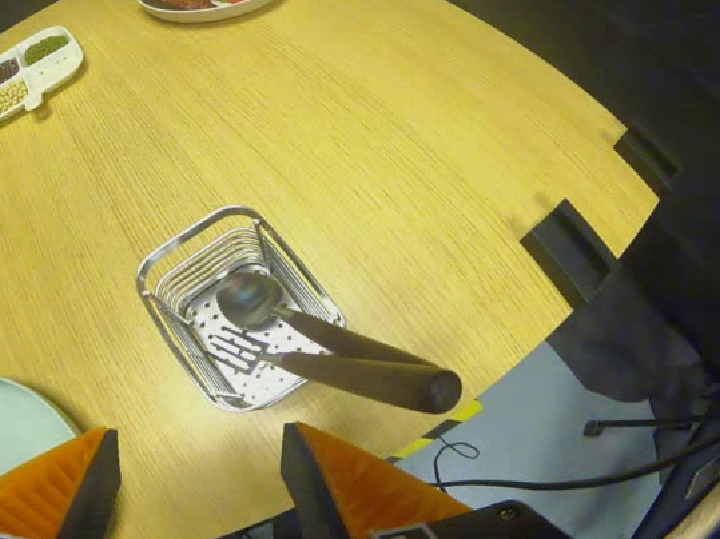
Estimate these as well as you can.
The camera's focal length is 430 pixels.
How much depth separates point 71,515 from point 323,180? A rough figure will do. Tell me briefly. 26 cm, approximately.
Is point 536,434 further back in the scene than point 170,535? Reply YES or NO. YES.
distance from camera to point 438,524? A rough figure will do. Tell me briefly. The camera is 8 cm from point 438,524.
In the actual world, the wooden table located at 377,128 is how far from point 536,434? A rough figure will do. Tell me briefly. About 101 cm.
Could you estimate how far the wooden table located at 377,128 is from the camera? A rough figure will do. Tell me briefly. About 35 cm.
